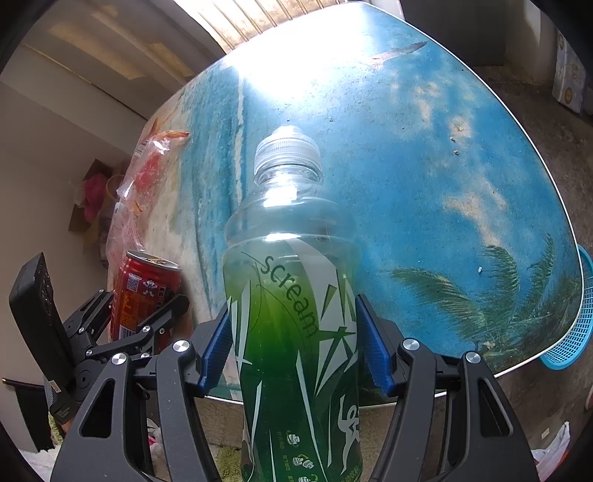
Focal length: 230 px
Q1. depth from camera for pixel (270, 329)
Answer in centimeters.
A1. 7.9 centimeters

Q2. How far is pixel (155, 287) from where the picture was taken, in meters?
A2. 0.160 meters

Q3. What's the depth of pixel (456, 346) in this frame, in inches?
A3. 3.8 inches

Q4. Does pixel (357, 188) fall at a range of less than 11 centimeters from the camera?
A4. No

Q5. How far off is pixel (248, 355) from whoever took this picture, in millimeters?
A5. 79 millimeters

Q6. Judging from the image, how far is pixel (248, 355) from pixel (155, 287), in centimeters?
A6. 12.6 centimeters

